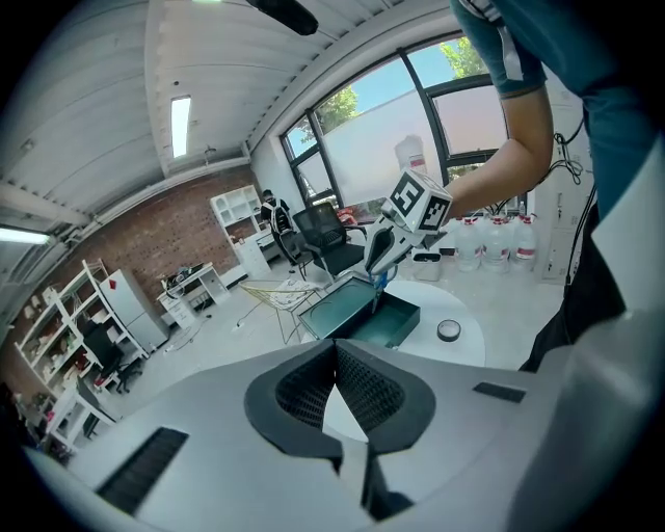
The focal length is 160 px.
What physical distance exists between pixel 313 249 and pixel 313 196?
2.090 m

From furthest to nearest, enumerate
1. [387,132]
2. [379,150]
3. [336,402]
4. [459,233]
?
1. [379,150]
2. [387,132]
3. [459,233]
4. [336,402]

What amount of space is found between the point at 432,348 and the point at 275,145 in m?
3.705

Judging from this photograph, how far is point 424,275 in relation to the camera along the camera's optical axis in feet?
4.812

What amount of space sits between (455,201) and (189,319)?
3697mm

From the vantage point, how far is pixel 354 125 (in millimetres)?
1827

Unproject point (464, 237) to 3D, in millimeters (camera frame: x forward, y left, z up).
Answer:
(1214, -1253, 252)

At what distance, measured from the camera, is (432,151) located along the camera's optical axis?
1.444 metres

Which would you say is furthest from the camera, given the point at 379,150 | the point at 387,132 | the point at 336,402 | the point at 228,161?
the point at 228,161

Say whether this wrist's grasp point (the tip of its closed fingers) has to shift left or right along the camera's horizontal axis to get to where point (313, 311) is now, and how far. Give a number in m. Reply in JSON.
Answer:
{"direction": "left", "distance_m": 0.067}

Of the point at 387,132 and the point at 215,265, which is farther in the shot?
the point at 215,265

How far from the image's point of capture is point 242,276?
11.252ft

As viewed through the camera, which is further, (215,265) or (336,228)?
(215,265)

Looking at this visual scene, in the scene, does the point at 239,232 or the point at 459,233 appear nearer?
the point at 459,233

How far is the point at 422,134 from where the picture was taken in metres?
1.410

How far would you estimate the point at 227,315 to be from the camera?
7.132 ft

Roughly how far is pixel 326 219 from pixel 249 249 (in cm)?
208.3

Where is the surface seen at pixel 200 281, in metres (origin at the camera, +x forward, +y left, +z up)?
(2.685, 2.737, -0.354)

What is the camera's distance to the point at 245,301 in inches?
93.77

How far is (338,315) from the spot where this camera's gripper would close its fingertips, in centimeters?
33.4

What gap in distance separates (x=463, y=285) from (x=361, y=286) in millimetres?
1354

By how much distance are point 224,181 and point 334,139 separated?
8.423ft

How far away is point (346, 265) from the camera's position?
1.416 meters

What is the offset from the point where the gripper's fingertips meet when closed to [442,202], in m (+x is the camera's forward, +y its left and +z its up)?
(0.081, -0.151, 0.143)

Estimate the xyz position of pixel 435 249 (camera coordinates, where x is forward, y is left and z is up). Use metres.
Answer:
(1.505, -1.112, 0.152)

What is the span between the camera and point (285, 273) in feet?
9.611

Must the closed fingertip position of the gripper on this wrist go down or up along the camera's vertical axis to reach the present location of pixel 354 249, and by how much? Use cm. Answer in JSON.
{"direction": "up", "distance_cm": 20.2}
